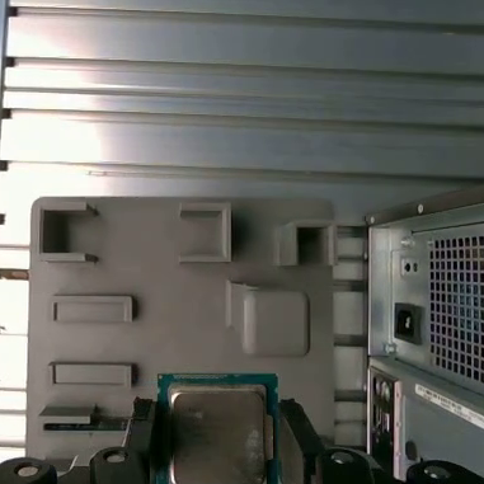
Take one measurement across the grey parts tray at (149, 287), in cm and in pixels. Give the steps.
Physical span ≈ 21.6 cm
Edges: (29, 328), (332, 328)
Span in the image = 332 - 29 = 303 px
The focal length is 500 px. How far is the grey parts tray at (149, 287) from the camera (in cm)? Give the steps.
Distance = focal length × physical span / span in the image = 500 × 21.6 / 303 = 35.6 cm
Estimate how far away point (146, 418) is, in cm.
13.9
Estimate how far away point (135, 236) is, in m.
0.362
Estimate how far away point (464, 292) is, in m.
0.265
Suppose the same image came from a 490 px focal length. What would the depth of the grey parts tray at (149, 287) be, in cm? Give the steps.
Distance = focal length × physical span / span in the image = 490 × 21.6 / 303 = 34.9 cm
